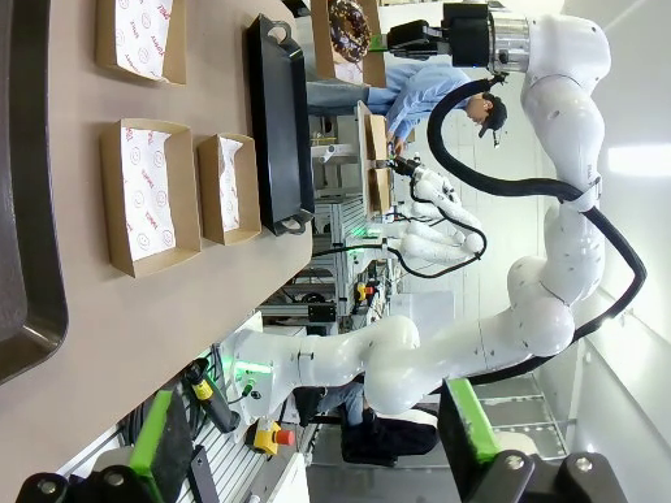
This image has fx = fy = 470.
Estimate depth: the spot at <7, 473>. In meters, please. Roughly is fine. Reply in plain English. Relative to the camera, the spot at <7, 473> sits at a depth of 0.25 m.
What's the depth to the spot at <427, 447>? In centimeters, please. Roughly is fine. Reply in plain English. Seen from the camera, the spot at <427, 447> lies at a depth of 329 cm.
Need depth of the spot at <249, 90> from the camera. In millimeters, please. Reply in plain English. Looking through the camera, the spot at <249, 90> is about 745 mm away.
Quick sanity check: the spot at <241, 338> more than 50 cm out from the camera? yes
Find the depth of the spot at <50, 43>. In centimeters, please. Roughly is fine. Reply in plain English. From where the picture was taken, the spot at <50, 43> is about 31 cm away.
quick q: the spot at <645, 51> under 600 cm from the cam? yes
